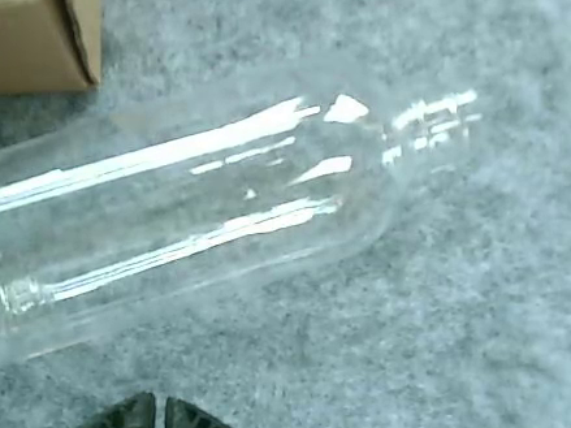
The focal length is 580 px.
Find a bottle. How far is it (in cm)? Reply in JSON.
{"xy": [50, 241], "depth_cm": 14.3}
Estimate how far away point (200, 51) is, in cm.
14.8
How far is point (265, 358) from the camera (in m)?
0.14
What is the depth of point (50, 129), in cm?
14.6
